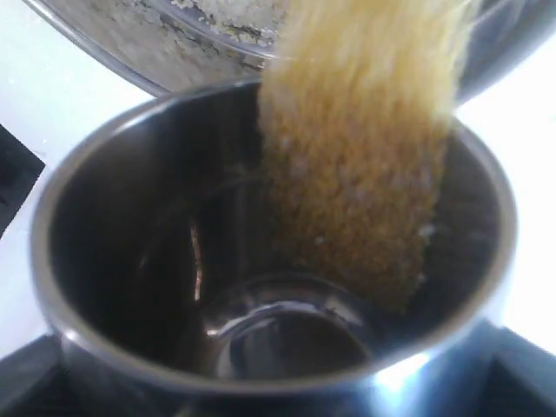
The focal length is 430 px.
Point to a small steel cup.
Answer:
(122, 261)

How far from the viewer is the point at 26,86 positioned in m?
0.421

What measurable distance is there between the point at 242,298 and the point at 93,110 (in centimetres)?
31.1

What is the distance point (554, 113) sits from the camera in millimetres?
172

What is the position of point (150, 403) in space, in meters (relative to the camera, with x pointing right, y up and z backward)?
(-0.018, -0.030, -0.060)

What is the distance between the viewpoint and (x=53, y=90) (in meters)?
0.400

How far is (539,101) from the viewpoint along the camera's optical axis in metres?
0.171

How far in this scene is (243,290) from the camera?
143 millimetres

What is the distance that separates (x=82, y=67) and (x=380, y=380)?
1.126 feet

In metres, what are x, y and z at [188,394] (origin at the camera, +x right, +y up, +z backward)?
(-0.012, -0.028, -0.059)

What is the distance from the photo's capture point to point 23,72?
0.397 m

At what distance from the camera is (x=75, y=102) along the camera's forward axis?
397 mm

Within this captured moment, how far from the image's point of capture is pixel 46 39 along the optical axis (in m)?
0.325
